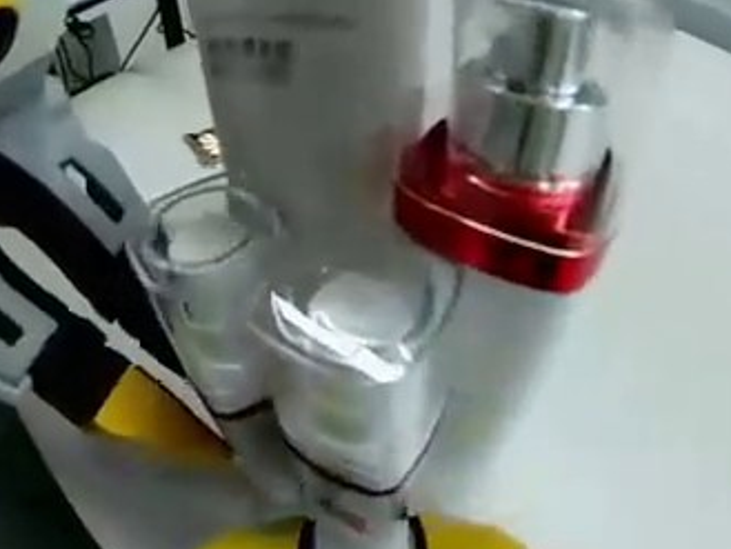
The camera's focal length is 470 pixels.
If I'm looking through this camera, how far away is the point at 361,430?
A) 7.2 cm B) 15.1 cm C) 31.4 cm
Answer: A
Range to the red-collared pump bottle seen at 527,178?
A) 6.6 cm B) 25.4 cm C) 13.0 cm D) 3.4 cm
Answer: A
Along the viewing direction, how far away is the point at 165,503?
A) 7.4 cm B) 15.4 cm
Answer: B
